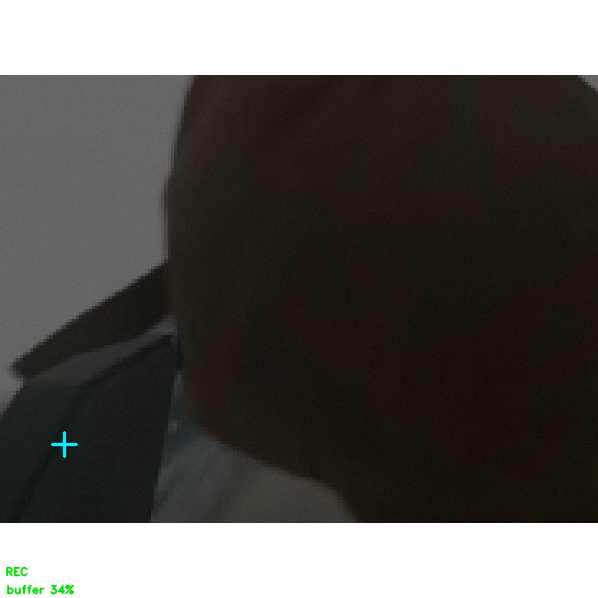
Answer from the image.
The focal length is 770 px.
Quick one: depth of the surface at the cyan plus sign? The depth is 0.071 meters.
